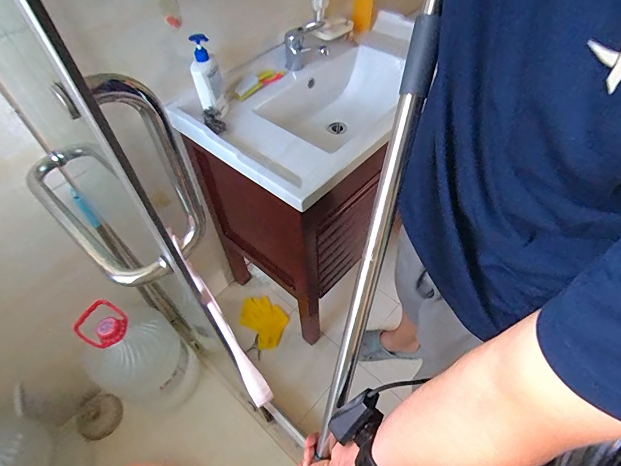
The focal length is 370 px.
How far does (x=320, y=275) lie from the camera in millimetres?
1081

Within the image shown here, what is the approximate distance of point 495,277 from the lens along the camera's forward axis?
1.448 feet

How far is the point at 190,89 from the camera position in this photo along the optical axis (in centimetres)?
92.2

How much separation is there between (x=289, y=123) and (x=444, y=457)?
966 millimetres

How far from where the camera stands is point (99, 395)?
1.24 m

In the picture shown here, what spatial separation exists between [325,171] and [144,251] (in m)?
0.66

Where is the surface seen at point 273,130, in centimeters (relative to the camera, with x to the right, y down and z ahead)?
(-9.5, -26.1, 94.2)

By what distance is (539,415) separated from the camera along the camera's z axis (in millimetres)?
236

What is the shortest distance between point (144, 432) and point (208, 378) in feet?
0.78

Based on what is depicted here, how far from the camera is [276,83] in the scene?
1.06 metres

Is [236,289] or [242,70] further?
[236,289]

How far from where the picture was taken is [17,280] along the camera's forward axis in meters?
0.89

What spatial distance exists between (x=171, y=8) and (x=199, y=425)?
1170mm

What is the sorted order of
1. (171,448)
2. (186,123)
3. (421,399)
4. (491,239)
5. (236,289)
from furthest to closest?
(236,289), (171,448), (186,123), (491,239), (421,399)

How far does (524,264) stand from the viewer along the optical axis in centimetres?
38.7

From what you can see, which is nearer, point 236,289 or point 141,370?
point 141,370

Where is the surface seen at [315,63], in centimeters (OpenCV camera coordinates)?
(1.5, -51.1, 111.1)

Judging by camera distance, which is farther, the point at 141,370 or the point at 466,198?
the point at 141,370

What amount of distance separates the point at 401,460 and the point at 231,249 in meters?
1.05

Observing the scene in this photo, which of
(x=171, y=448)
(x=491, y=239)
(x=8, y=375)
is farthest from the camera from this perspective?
(x=171, y=448)

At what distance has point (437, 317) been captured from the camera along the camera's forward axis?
64.2 cm

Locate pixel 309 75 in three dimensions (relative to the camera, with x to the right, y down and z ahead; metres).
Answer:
(-0.004, -0.472, 1.107)

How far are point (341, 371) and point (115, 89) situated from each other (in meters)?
0.40
